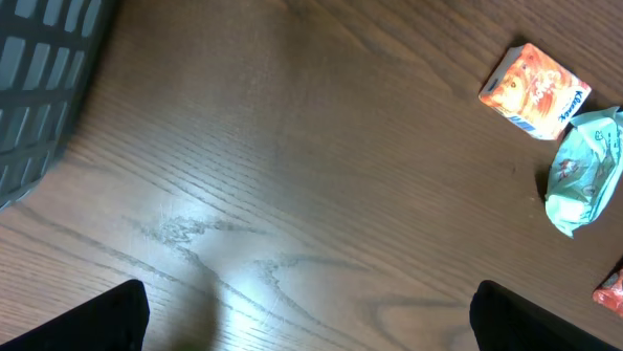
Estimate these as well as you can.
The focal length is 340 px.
Prompt: Work out whether pixel <93, 30> or pixel <402, 153> is the more distant one.
[a] pixel <402, 153>
[b] pixel <93, 30>
Response: a

Prompt: How far is pixel <402, 153> away from pixel <93, 30>?
[a] 5.3in
[b] 2.8in
[c] 19.3in
[d] 10.1in
Response: d

Prompt: Work out how far pixel <259, 125> is from the camera's viewpoint.
[a] 11.3in
[b] 16.6in
Response: a

Prompt: What distance is pixel <214, 293> from the camera at?
[a] 3.0in
[b] 6.1in
[c] 12.4in
Response: c

Prompt: I need the actual distance from pixel <259, 125> to pixel <320, 163>, not the on-screen one.
[a] 0.3in
[b] 1.3in
[c] 2.5in
[d] 0.7in
Response: c

Prompt: Distance of pixel <315, 115> from the lens?
[a] 5.4in
[b] 24.8in
[c] 11.5in
[d] 53.3in
Response: c

Prompt: Would pixel <320, 163> be more than 7in from the camera in this shot?
[a] No
[b] Yes
Response: b

